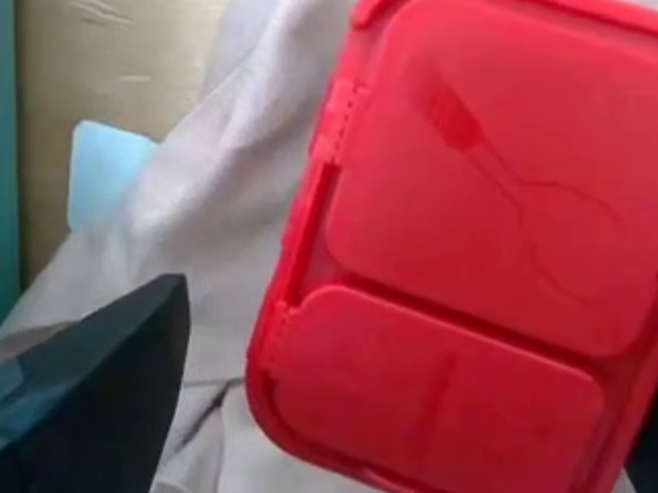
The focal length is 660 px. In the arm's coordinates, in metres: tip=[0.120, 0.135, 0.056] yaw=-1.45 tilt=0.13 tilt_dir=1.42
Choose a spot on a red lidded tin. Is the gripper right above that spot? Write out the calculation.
Red lidded tin: pixel (504, 239)
Going straight down, the gripper lands at: (395, 303)
Gap right in the image ≈ 0.013 m
Gap up in the image ≈ 0.022 m
Image right, in the arm's axes = (cos(yaw), sin(yaw)) = (cos(-1.45), sin(-1.45)) = (0.121, -0.993)
Image up, in the arm's axes = (-sin(yaw), cos(yaw)) = (0.993, 0.121)
Move = gap right × image right + gap up × image up = 0.013 × (0.121, -0.993) + 0.022 × (0.993, 0.121) = (0.023, -0.010) m
Goal = tip + move = (0.120, 0.135) + (0.023, -0.010) = (0.143, 0.125) m
Length of the move = √(0.023² + (-0.010)²) = 0.025 m
Lined up (within 0.02 m)? 0.025 ≥ 0.02, so no
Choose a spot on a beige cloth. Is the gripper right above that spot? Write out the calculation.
Beige cloth: pixel (290, 66)
Going straight down, the gripper lands at: (395, 303)
Gap right in the image ≈ -0.028 m
Gap up in the image ≈ 0.031 m
Image right, in the arm's axes = (cos(yaw), sin(yaw)) = (cos(-1.45), sin(-1.45)) = (0.121, -0.993)
Image up, in the arm's axes = (-sin(yaw), cos(yaw)) = (0.993, 0.121)
Move = gap right × image right + gap up × image up = -0.028 × (0.121, -0.993) + 0.031 × (0.993, 0.121) = (0.027, 0.032) m
Goal = tip + move = (0.120, 0.135) + (0.027, 0.032) = (0.147, 0.167) m
Length of the move = √(0.027² + 0.032²) = 0.042 m
Lined up (within 0.02 m)? 0.042 ≥ 0.02, so no
